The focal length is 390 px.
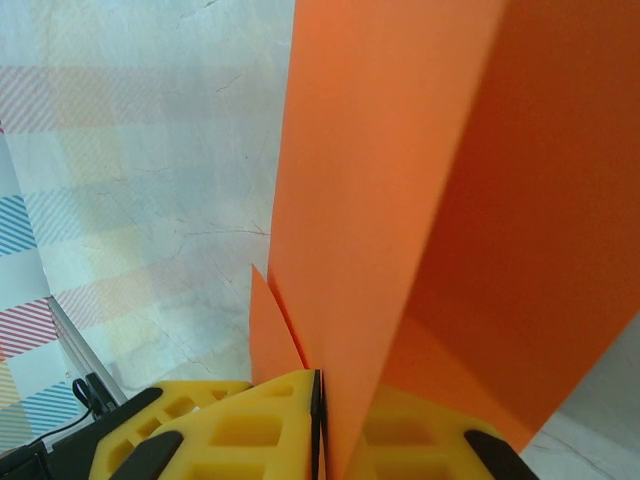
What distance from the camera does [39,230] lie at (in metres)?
0.52

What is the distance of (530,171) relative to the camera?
64 millimetres

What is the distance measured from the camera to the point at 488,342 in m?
0.08

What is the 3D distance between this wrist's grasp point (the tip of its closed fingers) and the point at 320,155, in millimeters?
57

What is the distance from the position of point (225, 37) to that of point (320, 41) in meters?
0.06

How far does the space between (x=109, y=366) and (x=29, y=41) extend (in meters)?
0.32

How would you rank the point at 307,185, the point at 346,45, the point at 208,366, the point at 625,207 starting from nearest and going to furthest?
the point at 625,207, the point at 346,45, the point at 307,185, the point at 208,366

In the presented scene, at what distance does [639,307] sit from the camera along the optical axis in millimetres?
67

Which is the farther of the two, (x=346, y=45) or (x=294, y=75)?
(x=294, y=75)

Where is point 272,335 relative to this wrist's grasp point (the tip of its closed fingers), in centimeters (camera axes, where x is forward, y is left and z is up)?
(5.3, 1.7, 0.0)

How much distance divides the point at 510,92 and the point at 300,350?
9.3 centimetres

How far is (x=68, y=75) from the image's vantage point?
0.849 feet

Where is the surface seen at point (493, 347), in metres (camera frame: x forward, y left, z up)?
(0.080, -0.037, -0.022)

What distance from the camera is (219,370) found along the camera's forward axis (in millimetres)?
212

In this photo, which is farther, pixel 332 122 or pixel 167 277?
pixel 167 277

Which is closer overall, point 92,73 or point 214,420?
point 214,420

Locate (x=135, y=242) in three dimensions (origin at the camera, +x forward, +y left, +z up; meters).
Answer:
(0.252, 0.116, -0.001)

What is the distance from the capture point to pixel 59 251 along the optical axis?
1.482 feet

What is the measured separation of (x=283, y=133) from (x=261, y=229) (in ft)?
0.13

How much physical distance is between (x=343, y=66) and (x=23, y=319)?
736 millimetres

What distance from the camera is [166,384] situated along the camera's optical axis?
0.497 feet

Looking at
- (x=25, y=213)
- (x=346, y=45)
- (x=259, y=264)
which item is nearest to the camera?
(x=346, y=45)

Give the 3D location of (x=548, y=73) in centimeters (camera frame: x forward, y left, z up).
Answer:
(5.8, -3.5, 2.5)

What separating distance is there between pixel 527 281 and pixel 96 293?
39.3 centimetres

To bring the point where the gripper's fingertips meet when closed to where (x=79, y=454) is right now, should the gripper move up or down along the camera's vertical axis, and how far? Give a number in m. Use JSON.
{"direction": "down", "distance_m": 0.035}

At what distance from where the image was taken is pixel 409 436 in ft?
0.23

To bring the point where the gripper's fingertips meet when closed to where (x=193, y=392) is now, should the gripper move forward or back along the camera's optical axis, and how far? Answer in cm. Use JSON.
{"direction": "forward", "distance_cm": 5.9}
